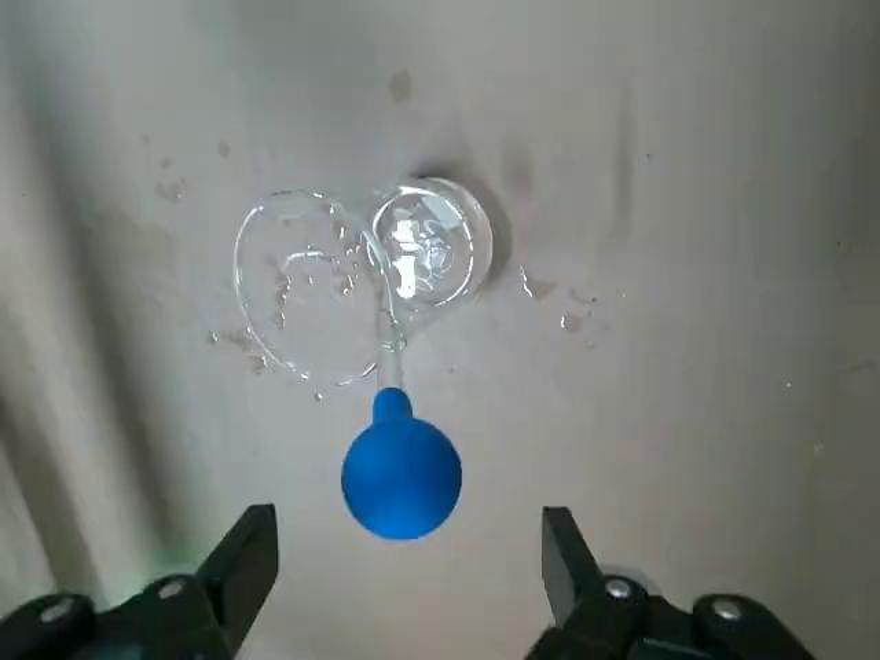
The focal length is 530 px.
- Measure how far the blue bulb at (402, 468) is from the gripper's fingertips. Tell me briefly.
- Measured from the fingertips, the blue bulb at (402, 468) is 24 millimeters away.
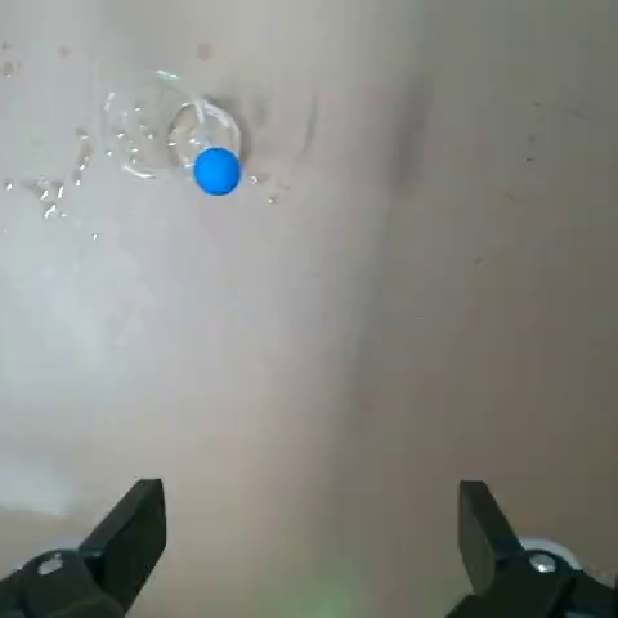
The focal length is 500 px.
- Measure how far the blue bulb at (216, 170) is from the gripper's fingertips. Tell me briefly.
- Measured from the fingertips, the blue bulb at (216, 170) is 264 millimeters away.
